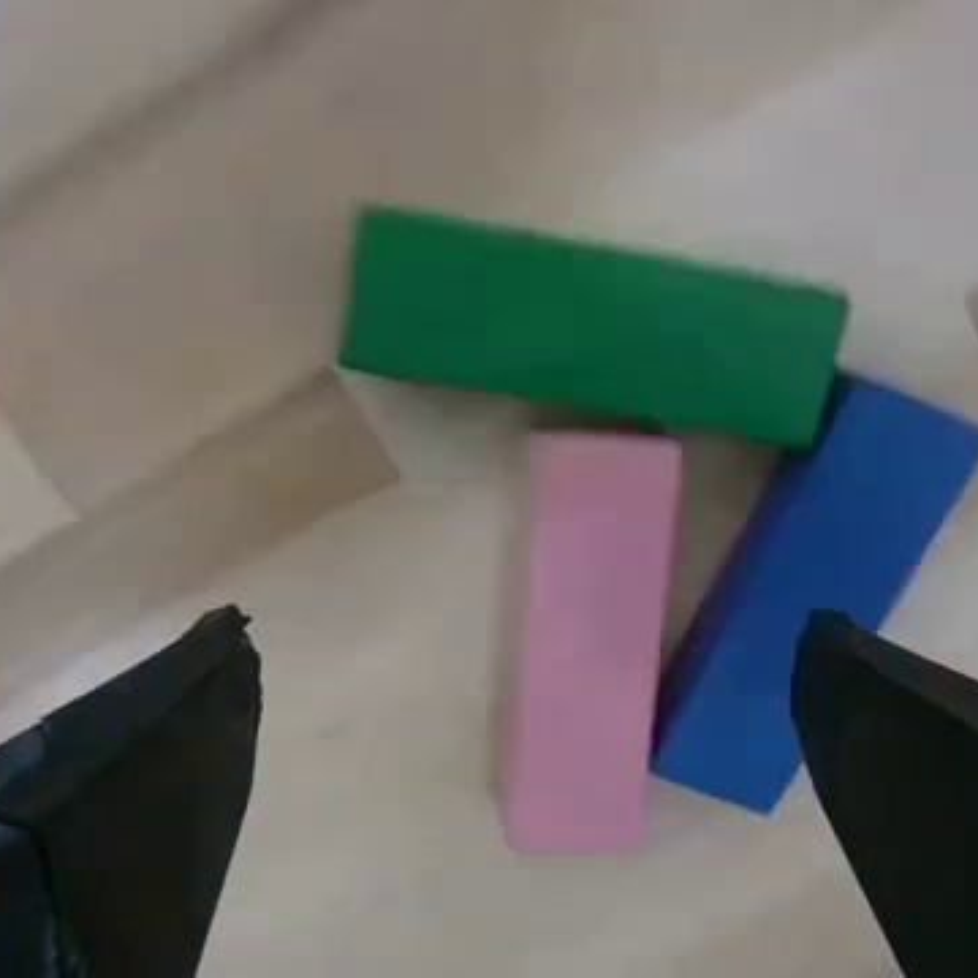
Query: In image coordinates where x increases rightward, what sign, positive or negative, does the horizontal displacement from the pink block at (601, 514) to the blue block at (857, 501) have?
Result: positive
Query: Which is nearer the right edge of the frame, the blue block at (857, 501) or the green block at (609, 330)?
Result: the blue block
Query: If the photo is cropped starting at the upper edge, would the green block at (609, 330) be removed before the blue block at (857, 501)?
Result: yes
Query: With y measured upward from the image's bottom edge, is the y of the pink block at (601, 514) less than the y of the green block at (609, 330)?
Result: yes
